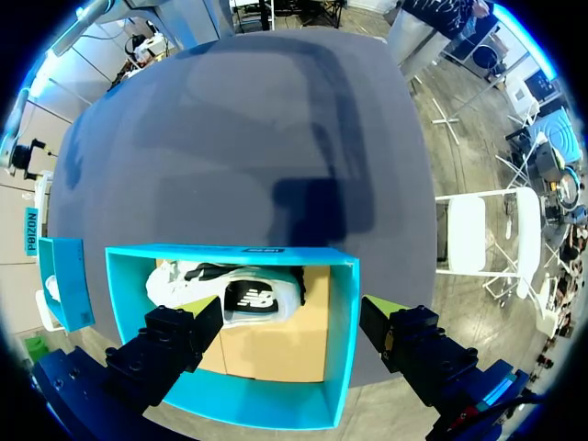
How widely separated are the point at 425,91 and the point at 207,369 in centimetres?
228.5

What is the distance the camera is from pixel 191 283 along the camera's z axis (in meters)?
0.25

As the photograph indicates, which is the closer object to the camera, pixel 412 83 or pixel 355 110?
pixel 355 110

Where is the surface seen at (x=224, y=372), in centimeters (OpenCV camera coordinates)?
(-15.0, 32.5, 31.7)

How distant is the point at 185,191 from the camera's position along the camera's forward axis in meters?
0.34

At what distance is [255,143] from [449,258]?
0.95 m

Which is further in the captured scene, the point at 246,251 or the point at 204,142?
the point at 204,142

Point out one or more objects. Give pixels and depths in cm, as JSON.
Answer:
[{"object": "box", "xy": [340, 322], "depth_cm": 24.1}, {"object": "shoe", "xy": [234, 294], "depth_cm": 28.5}]

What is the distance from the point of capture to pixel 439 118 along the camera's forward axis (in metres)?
1.14

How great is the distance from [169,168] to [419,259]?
0.56 m

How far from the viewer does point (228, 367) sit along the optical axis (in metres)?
0.32

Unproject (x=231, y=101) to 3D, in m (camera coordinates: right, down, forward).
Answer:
(-0.134, -0.274, 0.353)

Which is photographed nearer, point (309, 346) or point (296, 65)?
point (309, 346)

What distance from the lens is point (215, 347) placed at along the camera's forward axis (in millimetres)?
323

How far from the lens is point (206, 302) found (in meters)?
0.09

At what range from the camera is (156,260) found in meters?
0.34

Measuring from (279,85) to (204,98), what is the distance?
0.18m

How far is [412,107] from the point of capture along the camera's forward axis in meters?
0.34
